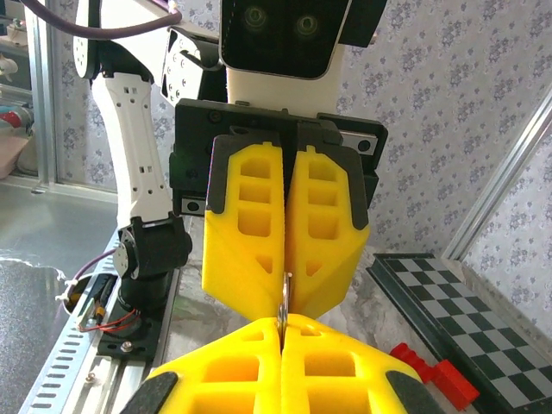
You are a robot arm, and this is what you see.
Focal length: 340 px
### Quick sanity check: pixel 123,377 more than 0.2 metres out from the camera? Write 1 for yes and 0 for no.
1

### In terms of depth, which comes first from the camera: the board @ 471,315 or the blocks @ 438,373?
the blocks

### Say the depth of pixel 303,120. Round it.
roughly 15 centimetres

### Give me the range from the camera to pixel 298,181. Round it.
roughly 12 centimetres

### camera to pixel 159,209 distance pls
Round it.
roughly 43 centimetres

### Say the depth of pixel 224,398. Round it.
roughly 6 centimetres

